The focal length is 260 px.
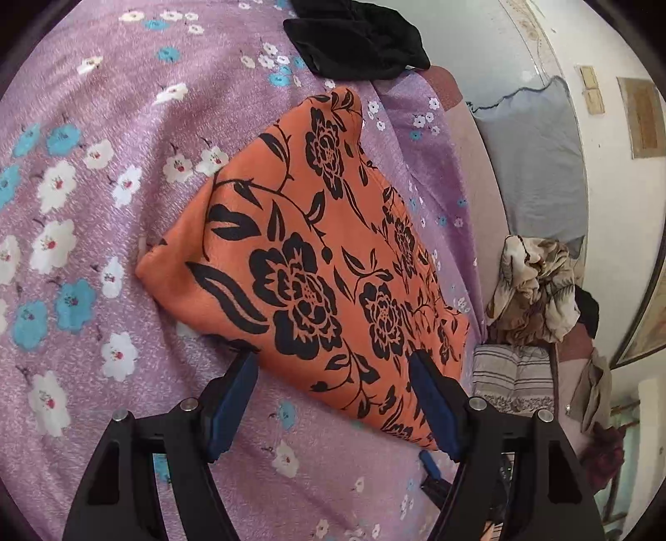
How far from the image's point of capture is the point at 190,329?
0.106 metres

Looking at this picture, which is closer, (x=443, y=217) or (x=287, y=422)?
(x=287, y=422)

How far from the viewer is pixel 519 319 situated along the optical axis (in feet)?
2.230

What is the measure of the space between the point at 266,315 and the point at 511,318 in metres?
0.856

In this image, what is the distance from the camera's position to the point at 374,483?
20.4cm

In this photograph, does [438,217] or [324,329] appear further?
[438,217]

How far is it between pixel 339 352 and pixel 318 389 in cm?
2.6

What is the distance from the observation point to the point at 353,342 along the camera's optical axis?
169 millimetres

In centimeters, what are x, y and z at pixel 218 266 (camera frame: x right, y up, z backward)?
(-4.9, 0.9, -10.3)

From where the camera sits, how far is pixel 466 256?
55.5cm

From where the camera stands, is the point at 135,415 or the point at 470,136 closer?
the point at 135,415

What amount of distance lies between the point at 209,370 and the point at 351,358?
0.090 meters

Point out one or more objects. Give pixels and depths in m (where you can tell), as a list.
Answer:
- purple flowered bedsheet [104,215]
- striped cushion [512,379]: 0.678 m
- grey pillow [537,162]
- black garment [357,37]

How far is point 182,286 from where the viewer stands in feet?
0.306

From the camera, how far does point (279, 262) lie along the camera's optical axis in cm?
13.2

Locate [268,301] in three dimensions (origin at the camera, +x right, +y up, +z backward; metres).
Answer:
(-0.030, -0.007, -0.119)

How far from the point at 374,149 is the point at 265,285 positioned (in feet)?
1.020

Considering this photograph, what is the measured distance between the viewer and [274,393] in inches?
5.51
